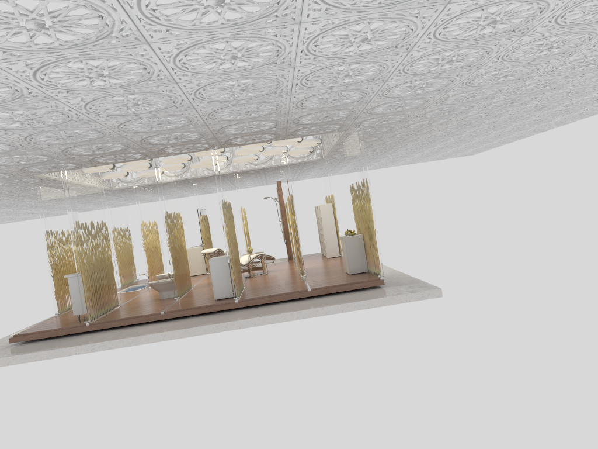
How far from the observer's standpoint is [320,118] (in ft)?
28.1

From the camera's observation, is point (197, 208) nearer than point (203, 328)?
No

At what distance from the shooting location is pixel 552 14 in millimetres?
4971

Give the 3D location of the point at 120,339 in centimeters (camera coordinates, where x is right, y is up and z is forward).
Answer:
(-266, -171, 769)

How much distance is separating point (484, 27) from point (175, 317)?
6315mm

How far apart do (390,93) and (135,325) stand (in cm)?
557

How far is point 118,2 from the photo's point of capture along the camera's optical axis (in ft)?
11.1

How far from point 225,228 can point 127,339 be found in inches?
93.4

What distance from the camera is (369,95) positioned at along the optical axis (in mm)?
7323

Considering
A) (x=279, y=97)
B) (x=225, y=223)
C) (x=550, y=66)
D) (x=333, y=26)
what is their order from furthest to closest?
1. (x=225, y=223)
2. (x=550, y=66)
3. (x=279, y=97)
4. (x=333, y=26)

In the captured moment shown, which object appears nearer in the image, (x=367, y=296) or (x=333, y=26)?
(x=333, y=26)

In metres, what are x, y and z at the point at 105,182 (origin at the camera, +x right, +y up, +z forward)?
(-5.39, 1.16, 14.43)

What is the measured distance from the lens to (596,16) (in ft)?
17.2

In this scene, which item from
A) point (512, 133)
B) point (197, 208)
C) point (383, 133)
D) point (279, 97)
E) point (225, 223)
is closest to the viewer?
point (279, 97)

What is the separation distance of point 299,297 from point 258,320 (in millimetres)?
1156

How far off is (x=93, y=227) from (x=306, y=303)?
4216 mm

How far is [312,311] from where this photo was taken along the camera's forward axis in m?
7.82

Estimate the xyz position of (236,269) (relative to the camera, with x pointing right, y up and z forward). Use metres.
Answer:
(-1.10, -0.79, 9.08)

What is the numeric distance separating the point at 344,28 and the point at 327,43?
1.10 ft

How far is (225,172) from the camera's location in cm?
983

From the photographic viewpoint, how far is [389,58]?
18.4 ft

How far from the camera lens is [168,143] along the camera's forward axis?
878cm

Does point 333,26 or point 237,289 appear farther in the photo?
point 237,289
